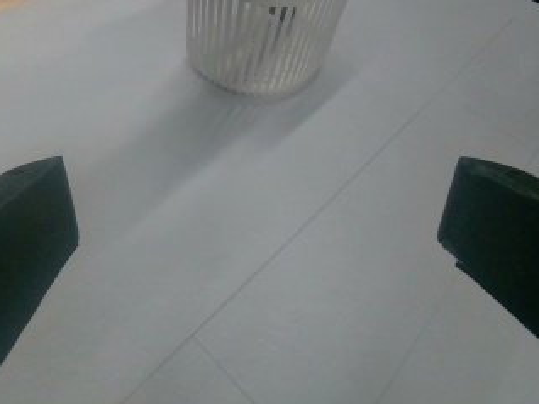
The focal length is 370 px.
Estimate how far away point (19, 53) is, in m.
0.280
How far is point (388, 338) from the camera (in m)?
0.211
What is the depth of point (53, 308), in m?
0.193
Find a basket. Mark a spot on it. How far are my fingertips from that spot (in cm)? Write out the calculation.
Where the fingertips would meet: at (250, 187), depth ~ 10.8 cm
Basket: at (263, 43), depth ~ 24.1 cm
Ahead = object depth - fingertip depth = 24.1 - 10.8 = 13.3 cm
Right of the fingertips ~ 1.5 cm
Down from the fingertips ~ -10.1 cm
Distance = sqrt(ahead**2 + right**2 + down**2) = sqrt(13.3**2 + 1.5**2 + (-10.1)**2) = 16.8 cm
